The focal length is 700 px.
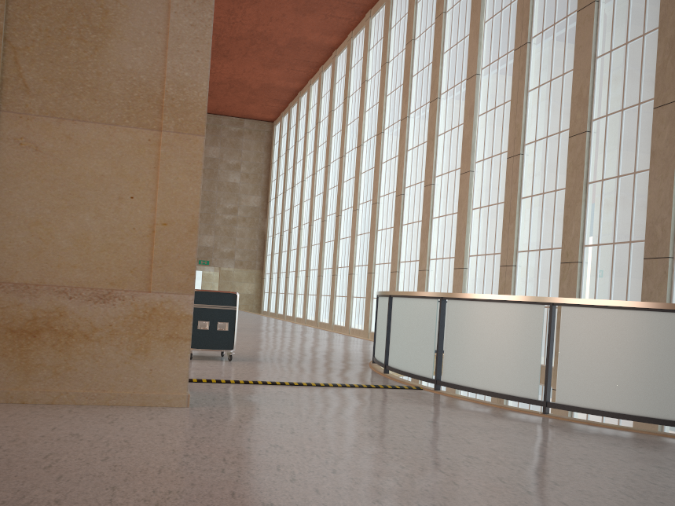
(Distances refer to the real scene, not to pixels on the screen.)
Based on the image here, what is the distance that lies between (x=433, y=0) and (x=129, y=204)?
81.1 feet

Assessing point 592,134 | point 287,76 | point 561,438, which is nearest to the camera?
point 561,438

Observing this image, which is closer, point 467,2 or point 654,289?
point 654,289

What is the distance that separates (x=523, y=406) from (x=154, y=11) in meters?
16.1

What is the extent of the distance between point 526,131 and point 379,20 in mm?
17835

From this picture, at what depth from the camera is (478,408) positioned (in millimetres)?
10584

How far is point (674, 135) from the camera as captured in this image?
1577cm

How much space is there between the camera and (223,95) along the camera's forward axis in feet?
187

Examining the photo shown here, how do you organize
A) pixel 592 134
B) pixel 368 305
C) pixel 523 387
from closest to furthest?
pixel 523 387 → pixel 592 134 → pixel 368 305

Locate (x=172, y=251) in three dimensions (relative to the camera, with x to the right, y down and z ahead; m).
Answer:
(-2.12, -0.01, 8.92)

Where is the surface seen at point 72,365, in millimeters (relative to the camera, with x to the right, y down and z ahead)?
(-3284, 1398, 8509)

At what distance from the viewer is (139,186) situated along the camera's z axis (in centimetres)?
888

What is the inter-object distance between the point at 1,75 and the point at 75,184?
1.52m

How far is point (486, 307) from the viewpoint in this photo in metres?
11.4

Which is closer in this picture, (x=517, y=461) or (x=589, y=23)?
(x=517, y=461)

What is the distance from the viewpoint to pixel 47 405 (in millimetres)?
8335

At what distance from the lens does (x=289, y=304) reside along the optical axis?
52.7m

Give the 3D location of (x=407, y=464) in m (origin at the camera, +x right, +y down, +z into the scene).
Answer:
(0.66, 2.01, 6.50)

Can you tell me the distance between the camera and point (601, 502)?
5.64 m

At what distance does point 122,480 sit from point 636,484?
4.58m

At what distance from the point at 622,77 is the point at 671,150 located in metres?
3.01

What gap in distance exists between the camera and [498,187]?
2341 centimetres

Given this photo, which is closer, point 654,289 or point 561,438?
point 561,438
